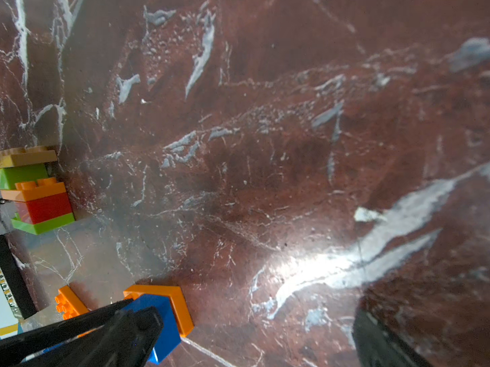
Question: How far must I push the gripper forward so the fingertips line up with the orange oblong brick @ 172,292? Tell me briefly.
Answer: About 52 mm, forward only.

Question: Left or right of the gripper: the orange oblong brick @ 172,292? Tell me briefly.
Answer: My answer: left.

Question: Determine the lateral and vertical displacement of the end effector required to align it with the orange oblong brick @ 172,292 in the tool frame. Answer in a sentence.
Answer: Shift 51 mm left and 44 mm down.

